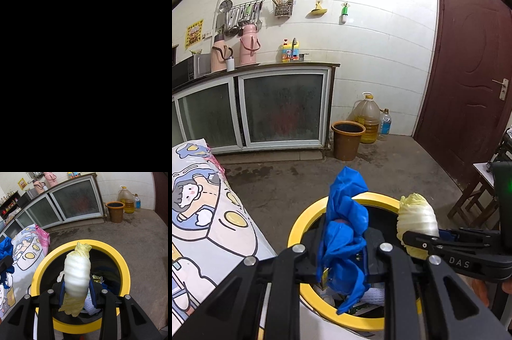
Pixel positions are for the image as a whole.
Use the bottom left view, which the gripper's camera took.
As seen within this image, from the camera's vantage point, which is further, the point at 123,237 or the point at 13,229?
the point at 13,229

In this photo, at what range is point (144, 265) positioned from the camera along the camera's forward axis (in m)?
0.57

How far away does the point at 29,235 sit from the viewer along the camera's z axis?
0.41m

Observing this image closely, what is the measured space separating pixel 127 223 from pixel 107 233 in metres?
0.37

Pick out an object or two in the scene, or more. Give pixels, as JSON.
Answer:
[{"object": "blue bag", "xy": [3, 254]}]

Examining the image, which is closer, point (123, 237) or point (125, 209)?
point (123, 237)

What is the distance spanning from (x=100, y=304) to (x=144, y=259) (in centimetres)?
77.7

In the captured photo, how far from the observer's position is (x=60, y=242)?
1.12 m

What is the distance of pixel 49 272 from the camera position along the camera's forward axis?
251mm

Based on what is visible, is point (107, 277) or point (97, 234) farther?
point (97, 234)

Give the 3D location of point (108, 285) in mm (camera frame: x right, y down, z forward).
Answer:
(103, 122, 304)

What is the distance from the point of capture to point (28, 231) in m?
0.45

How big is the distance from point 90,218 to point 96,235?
314 mm

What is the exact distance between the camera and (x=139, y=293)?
0.46 metres

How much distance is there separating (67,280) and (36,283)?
168 millimetres

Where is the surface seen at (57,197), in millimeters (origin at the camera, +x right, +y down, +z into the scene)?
(-348, -805, 825)

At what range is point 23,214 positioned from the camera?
1.06m

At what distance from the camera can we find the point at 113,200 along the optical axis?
1155mm
